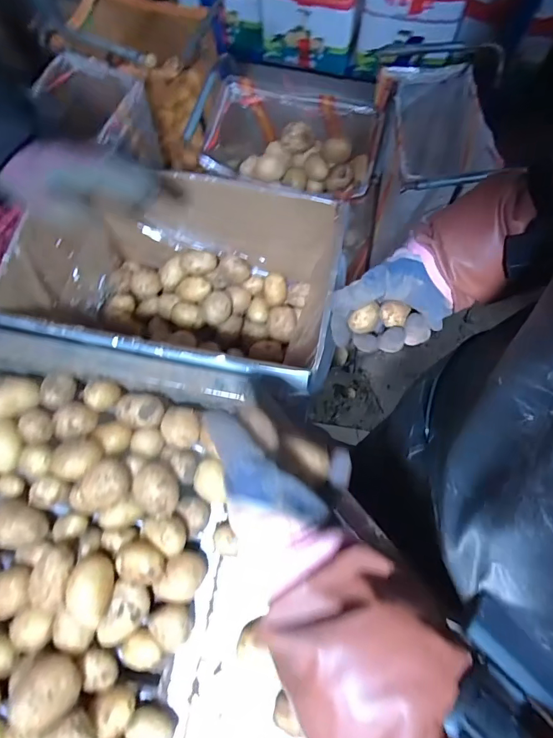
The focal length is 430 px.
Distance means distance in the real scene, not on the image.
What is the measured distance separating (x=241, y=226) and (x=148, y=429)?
1.148 ft

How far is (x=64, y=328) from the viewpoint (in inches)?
20.69

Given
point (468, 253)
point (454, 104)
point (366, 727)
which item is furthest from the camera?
point (454, 104)

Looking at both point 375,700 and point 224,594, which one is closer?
point 375,700

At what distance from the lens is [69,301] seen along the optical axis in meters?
0.677

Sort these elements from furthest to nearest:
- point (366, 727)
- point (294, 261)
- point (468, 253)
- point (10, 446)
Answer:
point (294, 261), point (10, 446), point (468, 253), point (366, 727)

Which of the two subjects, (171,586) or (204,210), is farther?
(204,210)

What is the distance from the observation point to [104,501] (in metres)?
0.440

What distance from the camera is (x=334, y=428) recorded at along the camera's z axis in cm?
126.8

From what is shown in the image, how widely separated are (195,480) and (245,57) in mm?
1729

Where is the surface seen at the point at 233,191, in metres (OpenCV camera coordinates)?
(-0.060, -0.248, 0.599)

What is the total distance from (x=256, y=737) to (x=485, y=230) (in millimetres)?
525

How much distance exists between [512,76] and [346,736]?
6.169 ft

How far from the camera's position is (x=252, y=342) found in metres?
0.726

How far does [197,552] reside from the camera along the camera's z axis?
0.464 metres

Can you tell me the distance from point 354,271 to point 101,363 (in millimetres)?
682

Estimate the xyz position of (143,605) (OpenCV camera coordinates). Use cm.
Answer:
(-13.2, 23.4, 43.9)

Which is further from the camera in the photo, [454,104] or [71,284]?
[454,104]

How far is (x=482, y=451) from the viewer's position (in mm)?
272

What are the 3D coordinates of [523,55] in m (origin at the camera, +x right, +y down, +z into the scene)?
(0.808, -1.024, 1.373)

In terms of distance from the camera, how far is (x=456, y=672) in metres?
0.230

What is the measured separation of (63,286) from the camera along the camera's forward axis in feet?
2.181

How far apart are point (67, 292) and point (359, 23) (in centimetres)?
133.4
